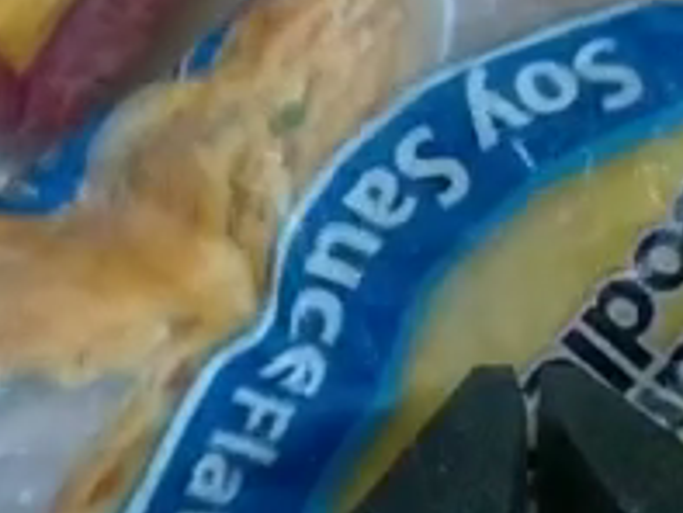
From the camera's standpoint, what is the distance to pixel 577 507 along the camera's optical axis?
0.277 feet

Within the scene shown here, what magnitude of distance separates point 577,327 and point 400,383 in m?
0.02

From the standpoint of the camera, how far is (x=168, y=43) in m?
0.18

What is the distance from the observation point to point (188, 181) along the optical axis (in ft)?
0.42

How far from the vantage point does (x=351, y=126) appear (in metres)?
0.12

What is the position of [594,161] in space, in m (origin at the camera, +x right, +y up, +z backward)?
(0.027, 0.010, -0.116)

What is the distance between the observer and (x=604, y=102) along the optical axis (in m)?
0.12

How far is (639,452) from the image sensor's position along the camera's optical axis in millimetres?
84

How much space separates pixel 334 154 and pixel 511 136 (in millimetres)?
19

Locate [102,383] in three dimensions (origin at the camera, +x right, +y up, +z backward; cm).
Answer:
(-2.3, -1.2, -11.3)

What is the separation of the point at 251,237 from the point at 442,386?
27mm

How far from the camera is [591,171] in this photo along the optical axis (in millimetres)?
116

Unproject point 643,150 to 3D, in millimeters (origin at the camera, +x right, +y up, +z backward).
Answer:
(32, 11, -117)

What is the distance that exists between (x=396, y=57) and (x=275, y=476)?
0.162 feet

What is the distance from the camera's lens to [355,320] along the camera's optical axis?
112 mm

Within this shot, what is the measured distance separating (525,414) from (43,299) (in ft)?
0.18

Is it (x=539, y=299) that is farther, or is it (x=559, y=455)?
(x=539, y=299)

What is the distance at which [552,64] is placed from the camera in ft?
0.40

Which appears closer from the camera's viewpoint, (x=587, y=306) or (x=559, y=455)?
(x=559, y=455)
